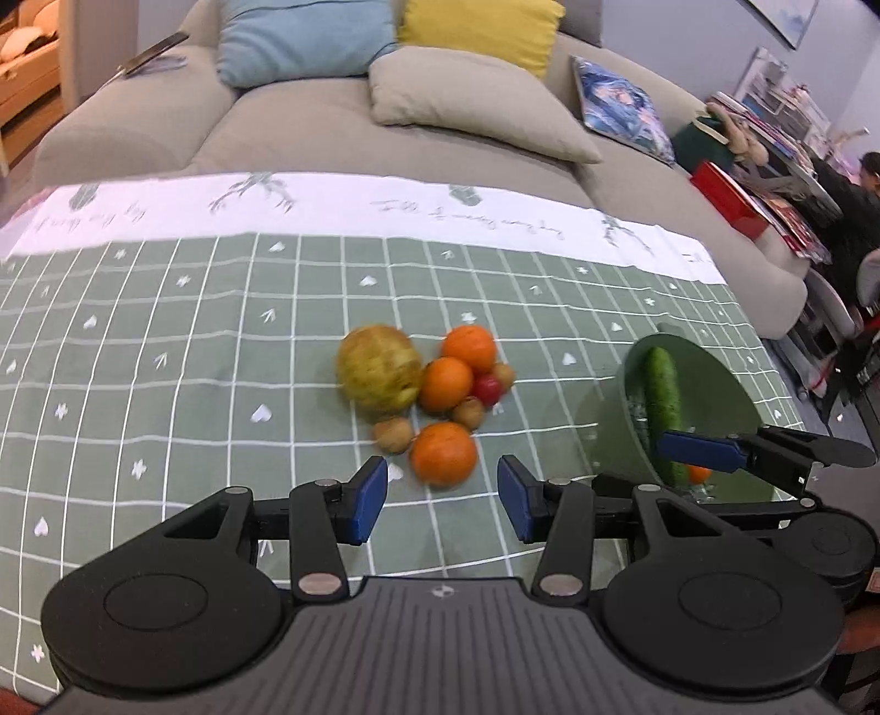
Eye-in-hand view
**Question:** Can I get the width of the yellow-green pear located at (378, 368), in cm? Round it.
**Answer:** 7

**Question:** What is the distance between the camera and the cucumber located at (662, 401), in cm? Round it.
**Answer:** 33

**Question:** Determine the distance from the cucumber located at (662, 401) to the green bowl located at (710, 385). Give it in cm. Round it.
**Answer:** 9

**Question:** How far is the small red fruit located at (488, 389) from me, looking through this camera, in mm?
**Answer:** 326

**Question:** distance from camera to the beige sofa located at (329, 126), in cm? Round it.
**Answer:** 59

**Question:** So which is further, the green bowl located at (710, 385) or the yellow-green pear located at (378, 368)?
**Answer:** green bowl

